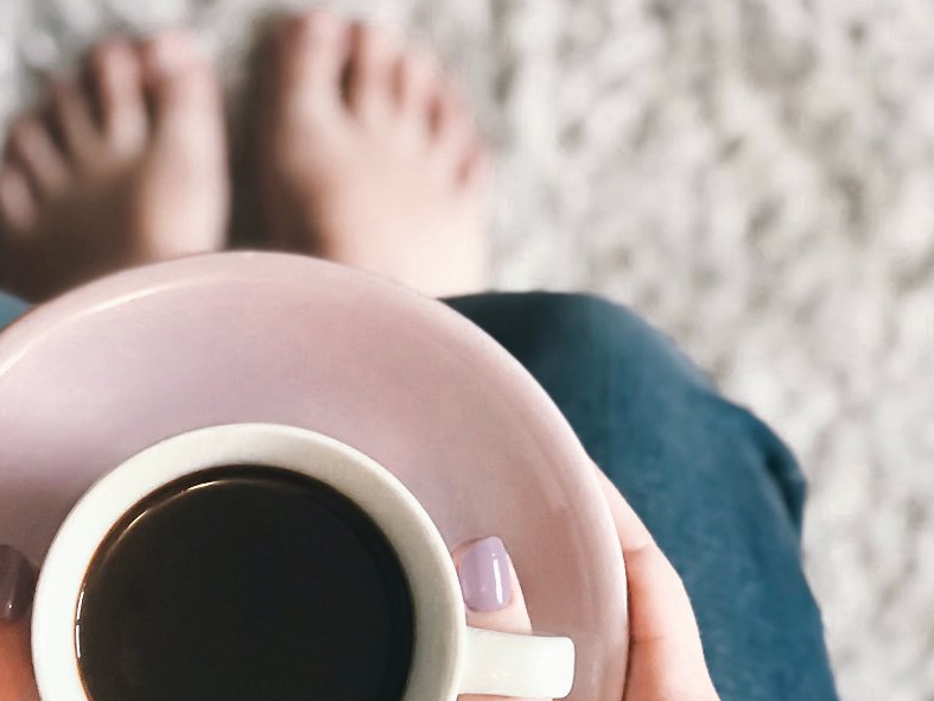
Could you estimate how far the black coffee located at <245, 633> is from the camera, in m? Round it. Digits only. 0.37
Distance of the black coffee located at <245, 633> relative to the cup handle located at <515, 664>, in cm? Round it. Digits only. 6
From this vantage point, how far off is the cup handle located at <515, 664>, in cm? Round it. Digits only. 33
